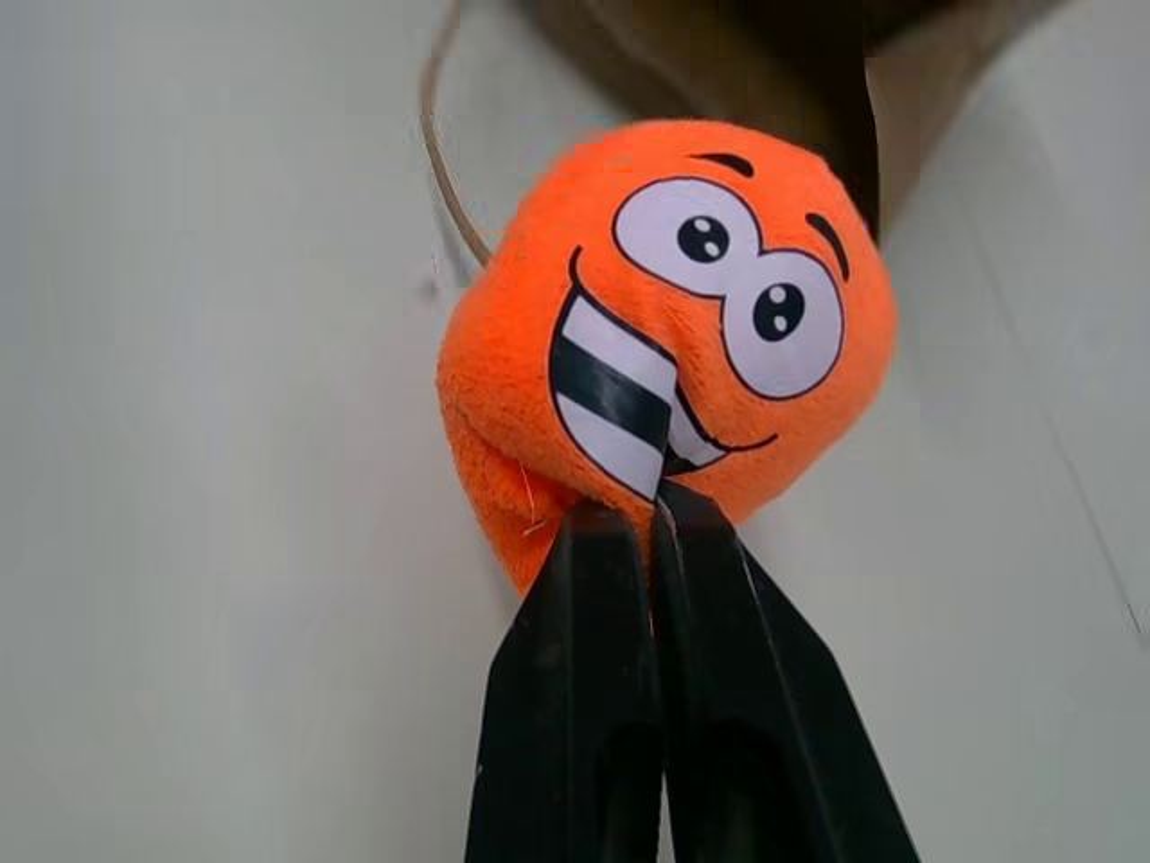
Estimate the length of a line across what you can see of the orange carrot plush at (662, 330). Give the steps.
True size ≈ 7.3 cm
Opposite edges: (440, 403), (879, 259)
Size in pixels = √((879 - 440)² + (403 - 259)²) = 462 px
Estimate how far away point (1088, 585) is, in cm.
25.4
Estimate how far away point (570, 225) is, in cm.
10.2
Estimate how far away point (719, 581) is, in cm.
7.5
